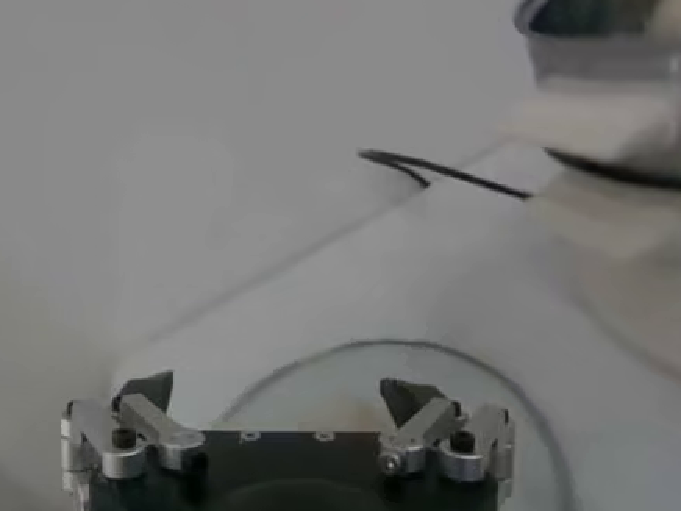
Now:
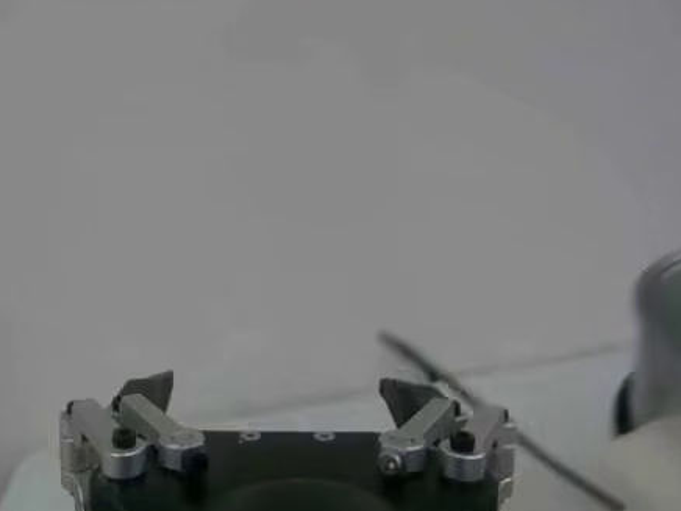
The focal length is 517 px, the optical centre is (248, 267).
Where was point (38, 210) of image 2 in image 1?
[35, 176]
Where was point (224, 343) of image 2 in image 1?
[225, 231]
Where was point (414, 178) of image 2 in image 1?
[329, 34]
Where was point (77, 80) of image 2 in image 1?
[22, 56]
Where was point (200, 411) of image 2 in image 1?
[228, 294]
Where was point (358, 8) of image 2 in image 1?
out of view
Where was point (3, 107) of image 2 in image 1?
out of view
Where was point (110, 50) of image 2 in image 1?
[37, 20]
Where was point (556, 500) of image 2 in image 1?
[515, 243]
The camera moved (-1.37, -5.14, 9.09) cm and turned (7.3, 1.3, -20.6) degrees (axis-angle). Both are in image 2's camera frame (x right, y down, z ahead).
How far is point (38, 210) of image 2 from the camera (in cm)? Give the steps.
In image 1: (35, 176)
Lens distortion: small
Corrected for the turn = (35, 176) rotated by (-7.3, -1.3, 20.6) degrees = (60, 171)
Disparity in y = 171 - 210 = -39 px
Pixels from centre = 171 - 267 = -96 px
Depth = (focal length * move down - pixels from centre * move ahead) / disparity = (517 * (-5.14) - (-96) * 9.09) / (-39) = (-2657.38 - (-872.64)) / (-39) = -1784.74 / (-39) = 45.8 cm
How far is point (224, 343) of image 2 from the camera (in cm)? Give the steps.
In image 1: (225, 231)
Lens distortion: small
Corrected for the turn = (225, 231) rotated by (-7.3, -1.3, 20.6) degrees = (216, 288)
Disparity in y = 288 - 343 = -55 px
Pixels from centre = 288 - 267 = 21 px
Depth = (focal length * move down - pixels from centre * move ahead) / disparity = (517 * (-5.14) - 21 * 9.09) / (-55) = (-2657.38 - 190.89) / (-55) = -2848.27 / (-55) = 51.8 cm
